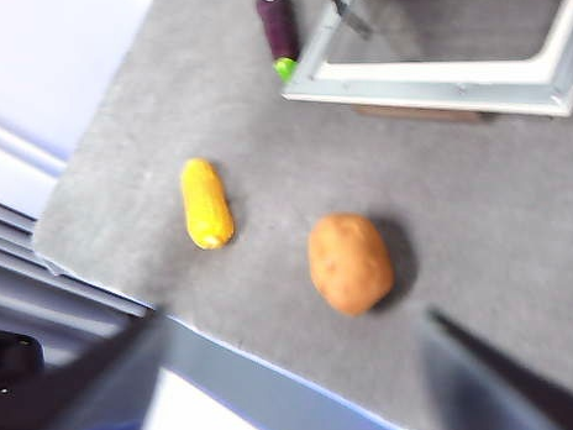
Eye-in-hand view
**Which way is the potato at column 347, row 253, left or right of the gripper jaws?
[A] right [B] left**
[A] right

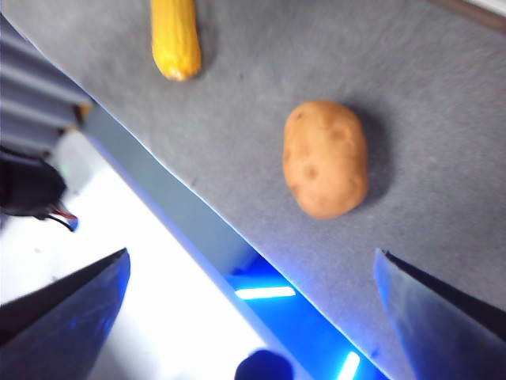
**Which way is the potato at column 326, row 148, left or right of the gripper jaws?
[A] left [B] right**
[B] right

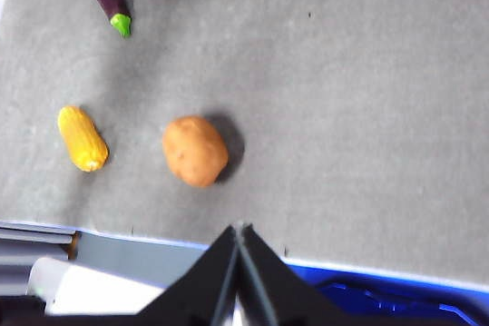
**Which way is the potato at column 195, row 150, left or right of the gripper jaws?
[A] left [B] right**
[A] left

